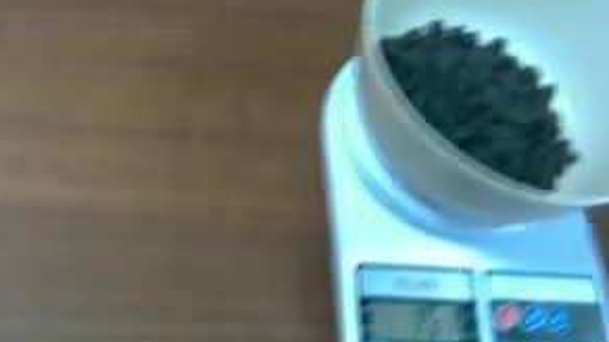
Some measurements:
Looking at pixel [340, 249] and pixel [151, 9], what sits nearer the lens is pixel [340, 249].
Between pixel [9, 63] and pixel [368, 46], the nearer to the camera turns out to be pixel [368, 46].
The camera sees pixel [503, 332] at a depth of 14.8 inches.
